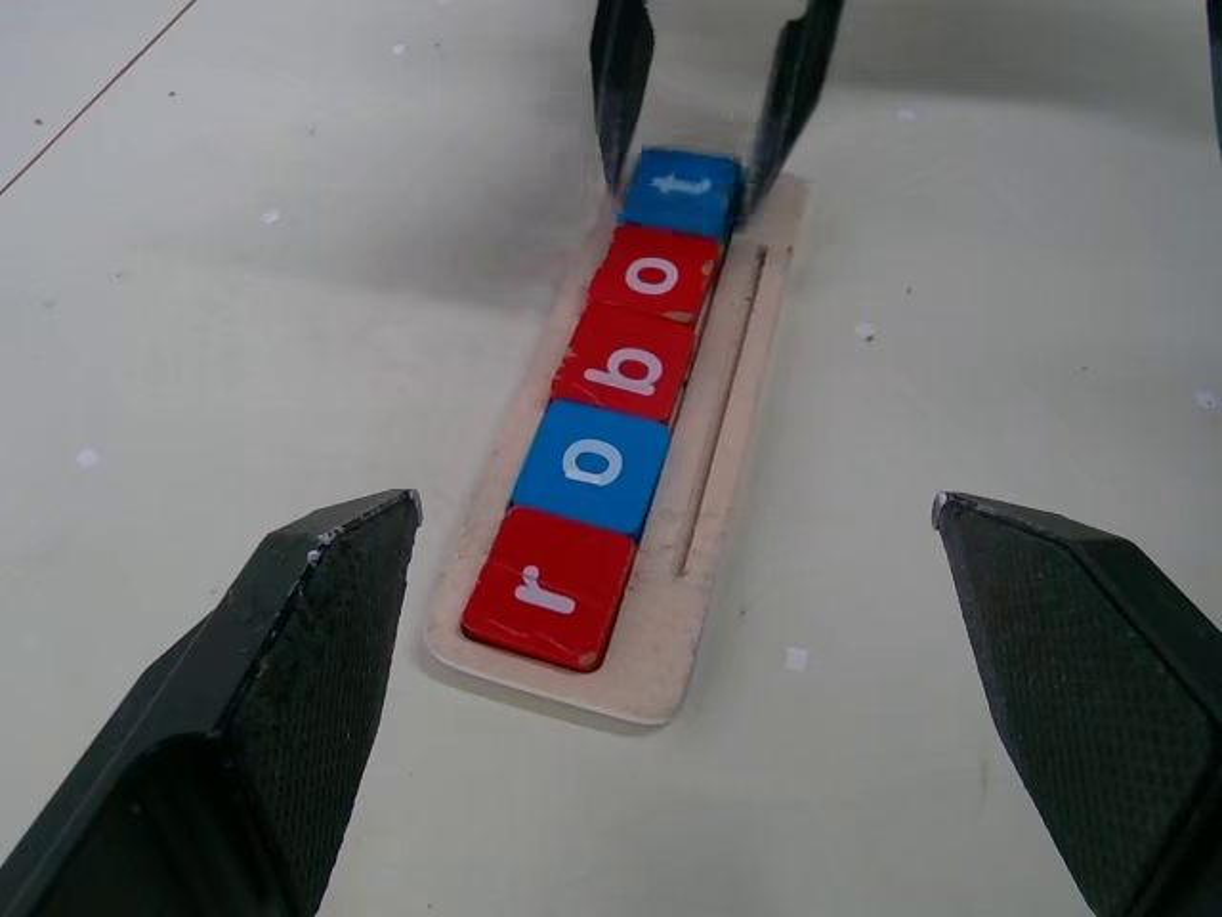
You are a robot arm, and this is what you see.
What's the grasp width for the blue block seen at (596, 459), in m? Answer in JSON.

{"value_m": 0.031}

